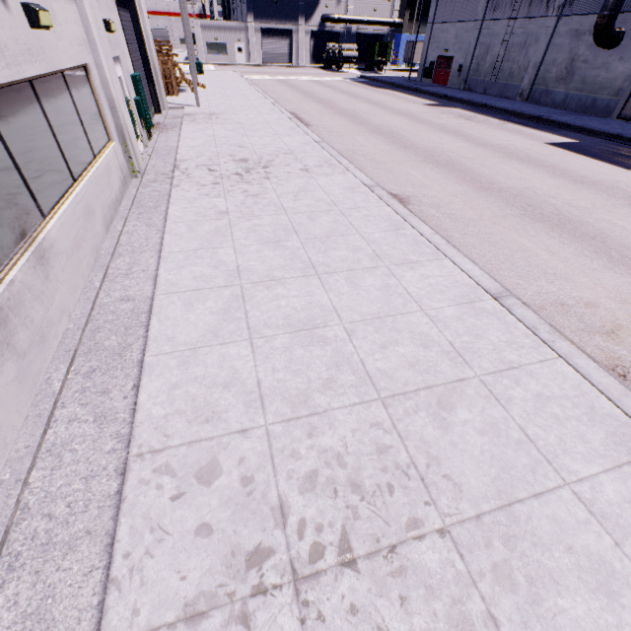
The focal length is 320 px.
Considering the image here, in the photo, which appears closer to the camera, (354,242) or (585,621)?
(585,621)

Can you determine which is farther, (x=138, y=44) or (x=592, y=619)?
(x=138, y=44)

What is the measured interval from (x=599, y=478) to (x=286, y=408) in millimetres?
2975

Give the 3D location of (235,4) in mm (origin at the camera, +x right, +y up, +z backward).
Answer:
(-14851, 57492, -58312)

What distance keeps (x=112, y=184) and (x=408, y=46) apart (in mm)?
63405

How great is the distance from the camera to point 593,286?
18.9 feet

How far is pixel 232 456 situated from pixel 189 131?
45.7 feet

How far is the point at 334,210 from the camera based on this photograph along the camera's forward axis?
728cm

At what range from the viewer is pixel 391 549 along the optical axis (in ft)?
7.92

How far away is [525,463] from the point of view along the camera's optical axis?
2.96 m

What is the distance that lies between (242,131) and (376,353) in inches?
506

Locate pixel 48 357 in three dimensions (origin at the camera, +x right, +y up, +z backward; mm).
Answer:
(-3157, -496, -3734)

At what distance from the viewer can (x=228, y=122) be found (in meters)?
14.4

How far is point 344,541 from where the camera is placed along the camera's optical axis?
2.44 meters

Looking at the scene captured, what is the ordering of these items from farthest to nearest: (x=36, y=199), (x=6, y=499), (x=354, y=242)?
(x=354, y=242) → (x=36, y=199) → (x=6, y=499)

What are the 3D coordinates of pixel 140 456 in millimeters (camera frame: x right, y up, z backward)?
(-1594, -1288, -2873)

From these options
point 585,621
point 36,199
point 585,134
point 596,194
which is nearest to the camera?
point 585,621

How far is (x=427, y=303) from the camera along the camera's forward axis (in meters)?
4.76

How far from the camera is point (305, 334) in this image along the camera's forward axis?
415cm

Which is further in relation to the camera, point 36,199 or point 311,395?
point 36,199

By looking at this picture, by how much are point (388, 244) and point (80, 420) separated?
5.42m

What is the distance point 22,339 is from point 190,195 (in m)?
5.34

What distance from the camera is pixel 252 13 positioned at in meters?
47.6
